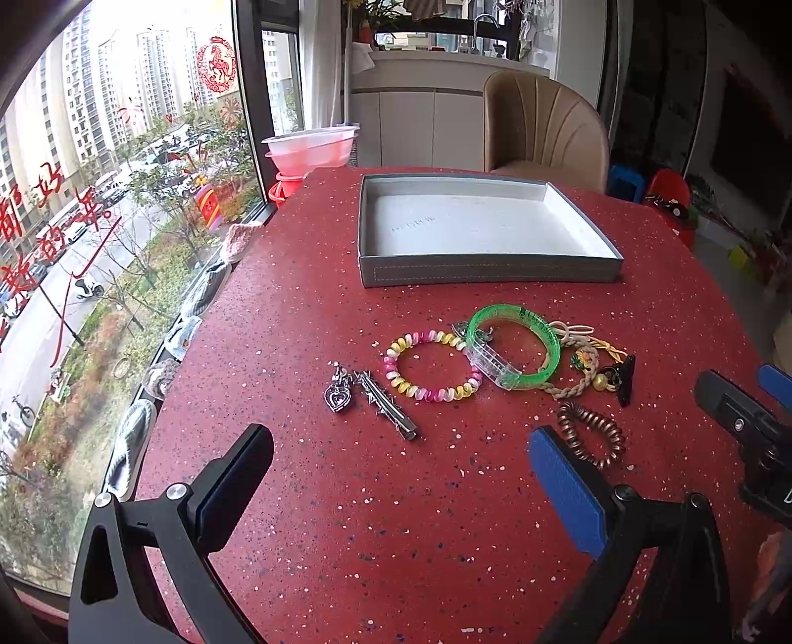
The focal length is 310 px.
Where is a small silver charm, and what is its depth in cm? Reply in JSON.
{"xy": [339, 392], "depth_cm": 20.9}
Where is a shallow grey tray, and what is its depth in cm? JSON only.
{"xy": [424, 229], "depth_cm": 34.9}
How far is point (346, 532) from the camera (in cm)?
15.2
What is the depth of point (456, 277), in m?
0.278
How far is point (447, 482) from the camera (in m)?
0.173
